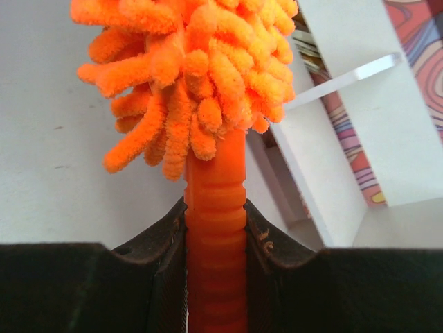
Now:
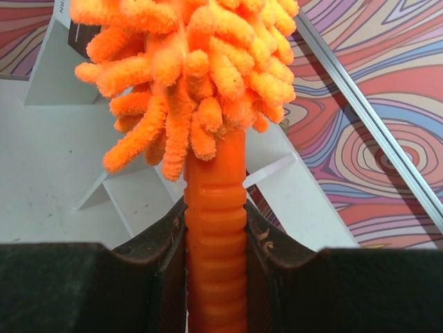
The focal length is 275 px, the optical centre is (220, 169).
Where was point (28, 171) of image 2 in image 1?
[64, 52]
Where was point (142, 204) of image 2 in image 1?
hidden
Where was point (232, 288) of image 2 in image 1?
moved
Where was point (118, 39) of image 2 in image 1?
moved
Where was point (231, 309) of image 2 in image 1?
moved
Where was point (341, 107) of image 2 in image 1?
[434, 16]
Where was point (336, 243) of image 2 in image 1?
[427, 165]
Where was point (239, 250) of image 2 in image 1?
moved
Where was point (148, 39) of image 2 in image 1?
moved
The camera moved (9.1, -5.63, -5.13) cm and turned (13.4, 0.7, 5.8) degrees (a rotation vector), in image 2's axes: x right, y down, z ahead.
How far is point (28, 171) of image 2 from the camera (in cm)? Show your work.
In image 1: (64, 52)
Lens distortion: small
With the camera's turn undone = (64, 52) rotated by (-13.4, -0.7, -5.8) degrees = (62, 137)
Parallax in x = 62 - 28 = 34 px
Pixels from centre = 62 - 220 = -158 px
Depth = (focal length · move right - pixels from centre · move ahead) / parallax = (275 · 9.1 - (-158) · (-5.13)) / 34 = (2502.5 - 810.54) / 34 = 1691.96 / 34 = 49.8 cm
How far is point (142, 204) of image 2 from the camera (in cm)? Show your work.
In image 1: hidden, so can't triangulate
Depth ≈ 46.5 cm
